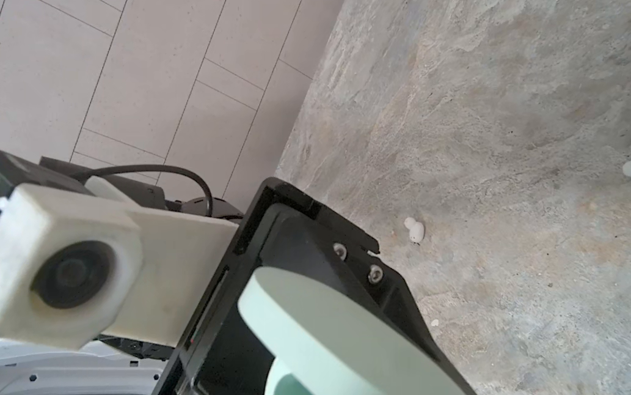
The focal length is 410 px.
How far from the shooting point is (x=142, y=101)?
676 millimetres

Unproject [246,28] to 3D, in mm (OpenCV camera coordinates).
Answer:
(-120, -273, 722)

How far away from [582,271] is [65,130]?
2.261ft

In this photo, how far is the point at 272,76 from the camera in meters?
0.770

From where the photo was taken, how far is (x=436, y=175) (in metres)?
0.467

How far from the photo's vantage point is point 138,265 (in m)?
0.118

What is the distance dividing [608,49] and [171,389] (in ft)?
1.373

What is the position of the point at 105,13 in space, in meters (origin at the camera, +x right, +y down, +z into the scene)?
(-0.310, -0.254, 0.617)

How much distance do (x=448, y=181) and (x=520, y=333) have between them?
16.4cm

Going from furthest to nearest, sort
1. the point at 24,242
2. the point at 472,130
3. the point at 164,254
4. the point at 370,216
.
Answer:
1. the point at 370,216
2. the point at 472,130
3. the point at 164,254
4. the point at 24,242

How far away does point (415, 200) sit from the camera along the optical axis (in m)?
0.483

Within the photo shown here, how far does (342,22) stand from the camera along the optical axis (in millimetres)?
708

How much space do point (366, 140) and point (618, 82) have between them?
0.973 ft

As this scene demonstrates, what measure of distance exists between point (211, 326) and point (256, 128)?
2.153ft

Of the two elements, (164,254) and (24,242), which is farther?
(164,254)

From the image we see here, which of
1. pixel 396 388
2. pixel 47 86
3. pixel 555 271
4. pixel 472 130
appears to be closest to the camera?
pixel 396 388

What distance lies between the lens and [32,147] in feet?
2.037

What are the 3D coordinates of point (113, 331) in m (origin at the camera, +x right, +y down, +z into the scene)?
(-0.068, 0.042, 0.139)

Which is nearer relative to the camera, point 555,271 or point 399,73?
point 555,271

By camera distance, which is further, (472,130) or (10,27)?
(10,27)

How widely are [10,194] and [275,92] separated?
701 mm

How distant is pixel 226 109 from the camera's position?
74.5 cm

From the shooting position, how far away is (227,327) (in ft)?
0.488
